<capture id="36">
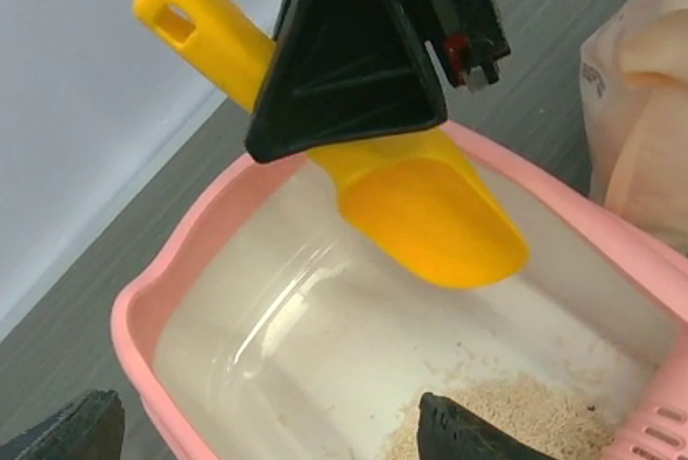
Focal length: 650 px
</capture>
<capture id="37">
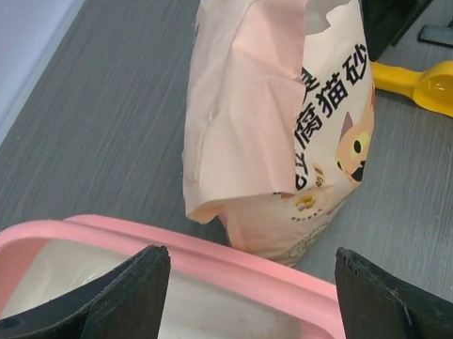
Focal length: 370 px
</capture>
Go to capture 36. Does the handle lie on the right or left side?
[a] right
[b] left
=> [b] left
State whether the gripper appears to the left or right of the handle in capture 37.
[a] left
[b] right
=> [a] left
